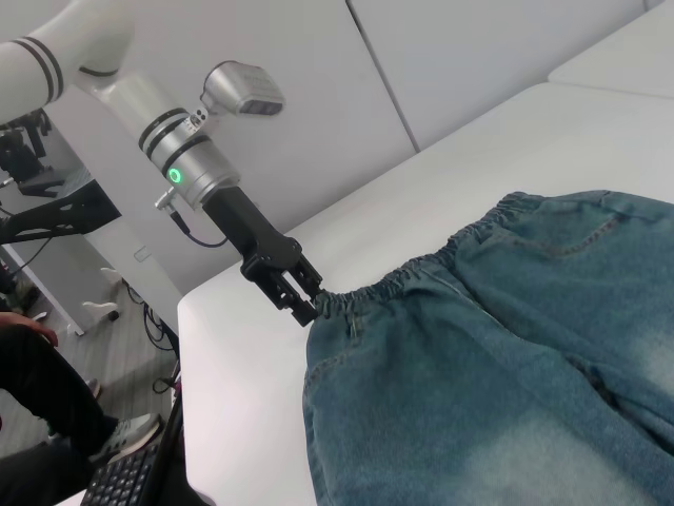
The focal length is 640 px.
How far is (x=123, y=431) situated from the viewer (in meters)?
2.141

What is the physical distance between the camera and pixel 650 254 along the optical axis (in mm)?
472

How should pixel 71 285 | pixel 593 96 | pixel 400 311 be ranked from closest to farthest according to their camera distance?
pixel 400 311
pixel 593 96
pixel 71 285

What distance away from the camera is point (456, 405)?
1.443 ft

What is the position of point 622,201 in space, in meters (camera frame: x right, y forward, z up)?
(0.234, 0.539, 0.044)

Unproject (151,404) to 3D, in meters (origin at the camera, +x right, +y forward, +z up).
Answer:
(-0.679, 2.259, -0.526)

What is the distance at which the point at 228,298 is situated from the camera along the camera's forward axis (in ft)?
2.635

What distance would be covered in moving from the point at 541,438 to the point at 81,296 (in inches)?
124.53

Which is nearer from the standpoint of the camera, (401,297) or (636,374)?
(636,374)

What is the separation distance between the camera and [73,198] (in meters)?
1.621

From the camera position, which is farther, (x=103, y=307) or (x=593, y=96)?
(x=103, y=307)

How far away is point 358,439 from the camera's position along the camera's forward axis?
45.7 centimetres

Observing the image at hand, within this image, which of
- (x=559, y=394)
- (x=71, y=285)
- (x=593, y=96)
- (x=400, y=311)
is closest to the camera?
(x=559, y=394)

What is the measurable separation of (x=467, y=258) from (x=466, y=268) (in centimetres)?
1.5

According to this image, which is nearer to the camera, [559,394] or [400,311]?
[559,394]

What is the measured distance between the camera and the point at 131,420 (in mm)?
2183

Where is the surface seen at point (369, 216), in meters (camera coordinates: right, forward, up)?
(0.032, 0.800, 0.048)

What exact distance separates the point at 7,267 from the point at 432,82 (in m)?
3.416

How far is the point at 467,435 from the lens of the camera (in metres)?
0.413

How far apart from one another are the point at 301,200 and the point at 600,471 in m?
0.616

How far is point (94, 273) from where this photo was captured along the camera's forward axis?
3246 millimetres

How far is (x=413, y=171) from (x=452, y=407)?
467 millimetres

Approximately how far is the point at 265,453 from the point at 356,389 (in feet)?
0.290
